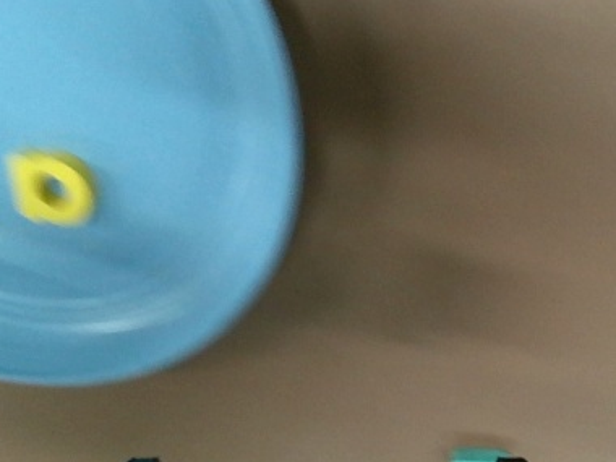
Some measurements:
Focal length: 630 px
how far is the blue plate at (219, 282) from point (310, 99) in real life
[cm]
Roughly 7.0 cm
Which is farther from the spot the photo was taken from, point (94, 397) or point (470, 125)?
Point (94, 397)
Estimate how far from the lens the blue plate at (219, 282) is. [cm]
Roughly 22.0 cm
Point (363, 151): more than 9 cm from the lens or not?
Yes
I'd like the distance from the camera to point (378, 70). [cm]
Roughly 19.4 cm
